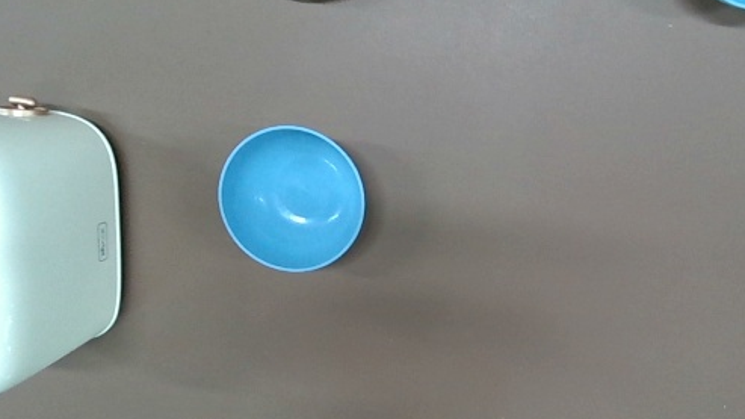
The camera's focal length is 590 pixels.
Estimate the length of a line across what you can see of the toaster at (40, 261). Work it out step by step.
Real span ≈ 24.2 cm
Endpoints: (40, 105), (40, 369)
Span in pixels = 369 - 105 = 264 px
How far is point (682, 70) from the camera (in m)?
0.548
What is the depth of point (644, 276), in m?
0.592
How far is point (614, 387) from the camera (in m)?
0.621
